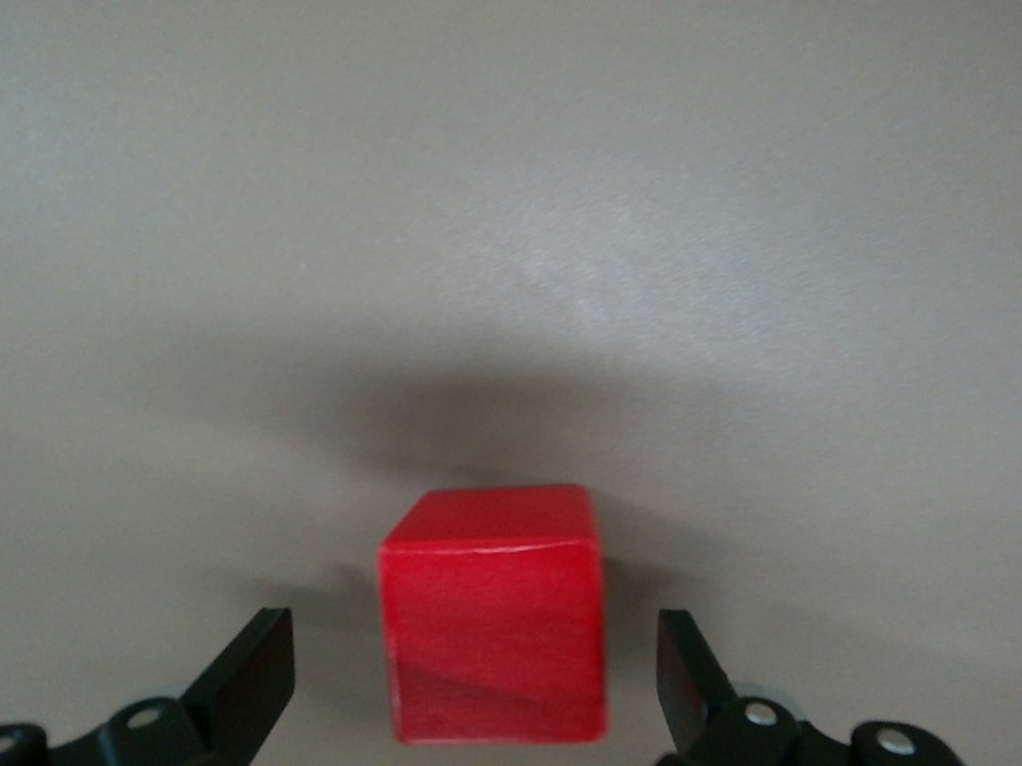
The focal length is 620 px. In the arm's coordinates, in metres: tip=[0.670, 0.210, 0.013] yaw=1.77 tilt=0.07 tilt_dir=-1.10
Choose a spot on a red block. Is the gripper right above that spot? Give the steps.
Red block: at (492, 615)
Where the gripper would land: (477, 623)
Gap right in the image ≈ 0.008 m
Gap up in the image ≈ 0.021 m
Image right, in the arm's axes = (cos(yaw), sin(yaw)) = (cos(1.77), sin(1.77)) = (-0.198, 0.980)
Image up, in the arm's axes = (-sin(yaw), cos(yaw)) = (-0.980, -0.198)
Move = gap right × image right + gap up × image up = 0.008 × (-0.198, 0.980) + 0.021 × (-0.980, -0.198) = (-0.022, 0.004) m
Goal = tip + move = (0.670, 0.210) + (-0.022, 0.004) = (0.648, 0.214) m
Length of the move = √((-0.022)² + 0.004²) = 0.022 m
Lined up (within 0.02 m)? 0.022 ≥ 0.02, so no
